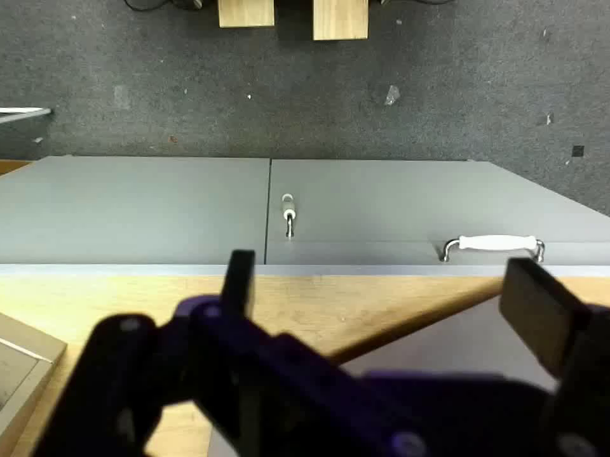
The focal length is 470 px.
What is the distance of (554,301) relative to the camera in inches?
5.26

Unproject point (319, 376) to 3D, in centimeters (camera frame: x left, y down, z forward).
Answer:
(-0.3, 2.8, 8.7)

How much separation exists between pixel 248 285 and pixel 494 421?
0.240 feet

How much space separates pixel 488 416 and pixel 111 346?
77 mm

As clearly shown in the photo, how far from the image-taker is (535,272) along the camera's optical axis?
0.487 feet

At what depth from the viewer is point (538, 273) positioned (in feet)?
0.484

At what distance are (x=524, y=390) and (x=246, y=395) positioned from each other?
5.6cm

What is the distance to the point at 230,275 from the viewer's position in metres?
0.138

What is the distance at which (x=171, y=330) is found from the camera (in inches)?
4.54

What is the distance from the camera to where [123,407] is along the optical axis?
8.3 centimetres

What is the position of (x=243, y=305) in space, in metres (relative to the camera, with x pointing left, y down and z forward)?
(0.017, 0.021, 0.126)

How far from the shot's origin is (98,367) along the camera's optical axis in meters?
0.092

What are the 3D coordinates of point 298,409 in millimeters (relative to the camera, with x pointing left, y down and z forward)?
(1, 32, 81)

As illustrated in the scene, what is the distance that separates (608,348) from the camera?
0.103 metres

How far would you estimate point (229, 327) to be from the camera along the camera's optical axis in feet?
0.359

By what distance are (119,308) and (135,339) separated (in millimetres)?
446
